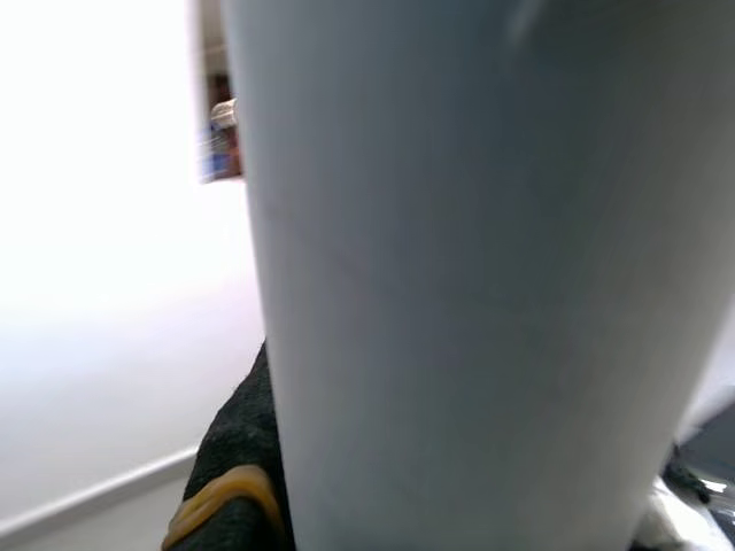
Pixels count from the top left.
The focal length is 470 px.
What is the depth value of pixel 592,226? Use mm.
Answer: Roughly 43 mm.
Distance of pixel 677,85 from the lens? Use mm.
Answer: Its depth is about 40 mm.
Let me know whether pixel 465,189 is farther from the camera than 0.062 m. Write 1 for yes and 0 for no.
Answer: 0
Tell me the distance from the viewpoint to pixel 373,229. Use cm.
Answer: Maybe 4.7 cm.
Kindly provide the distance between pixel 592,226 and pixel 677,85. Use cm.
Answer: Best guess: 1.4 cm.
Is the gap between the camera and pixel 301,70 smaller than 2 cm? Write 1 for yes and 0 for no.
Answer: 0
